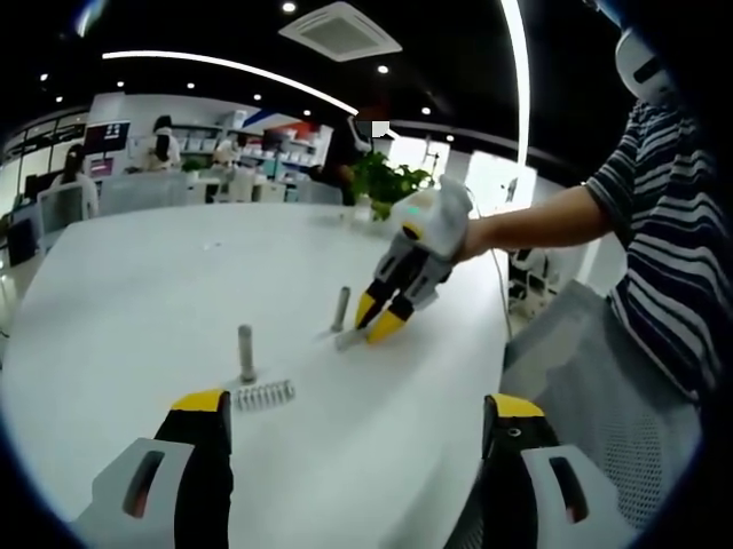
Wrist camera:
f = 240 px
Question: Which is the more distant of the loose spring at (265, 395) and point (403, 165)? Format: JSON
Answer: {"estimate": "point (403, 165)"}

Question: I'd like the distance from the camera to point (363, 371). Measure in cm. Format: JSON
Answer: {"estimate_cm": 24.7}

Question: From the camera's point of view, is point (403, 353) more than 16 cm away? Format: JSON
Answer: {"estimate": true}

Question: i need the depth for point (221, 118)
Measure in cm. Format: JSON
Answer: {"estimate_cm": 324.6}

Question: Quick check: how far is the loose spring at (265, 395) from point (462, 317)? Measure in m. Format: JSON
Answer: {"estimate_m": 0.361}

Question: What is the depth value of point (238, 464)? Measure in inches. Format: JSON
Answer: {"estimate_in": 4.6}

